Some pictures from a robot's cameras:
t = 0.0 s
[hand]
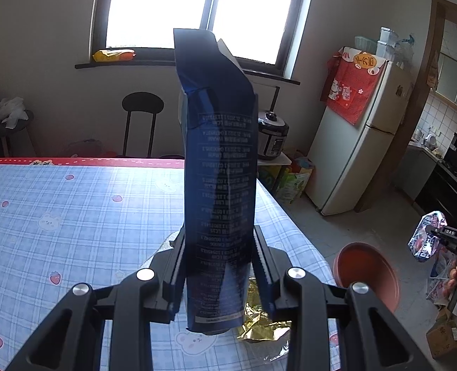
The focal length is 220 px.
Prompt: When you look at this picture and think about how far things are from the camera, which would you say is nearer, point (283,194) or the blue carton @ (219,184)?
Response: blue carton @ (219,184)

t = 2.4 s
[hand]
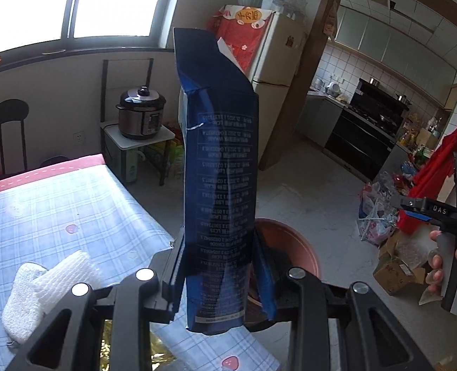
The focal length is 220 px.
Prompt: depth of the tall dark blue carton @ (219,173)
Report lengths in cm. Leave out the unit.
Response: 9.2

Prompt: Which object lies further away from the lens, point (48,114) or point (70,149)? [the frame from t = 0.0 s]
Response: point (70,149)

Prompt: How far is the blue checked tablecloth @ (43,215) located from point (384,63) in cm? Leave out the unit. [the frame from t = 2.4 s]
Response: 358.1

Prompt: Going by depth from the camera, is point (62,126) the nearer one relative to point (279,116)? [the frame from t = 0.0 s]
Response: Yep.

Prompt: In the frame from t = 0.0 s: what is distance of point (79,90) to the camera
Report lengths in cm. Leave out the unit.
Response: 97.5

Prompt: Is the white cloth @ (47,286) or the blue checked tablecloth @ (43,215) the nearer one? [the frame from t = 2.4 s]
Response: white cloth

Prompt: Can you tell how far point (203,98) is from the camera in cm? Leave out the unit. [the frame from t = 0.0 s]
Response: 8.7

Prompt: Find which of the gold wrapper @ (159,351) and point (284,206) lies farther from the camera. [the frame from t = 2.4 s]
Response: point (284,206)

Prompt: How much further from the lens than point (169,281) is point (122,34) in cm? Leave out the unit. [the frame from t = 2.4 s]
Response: 100.6

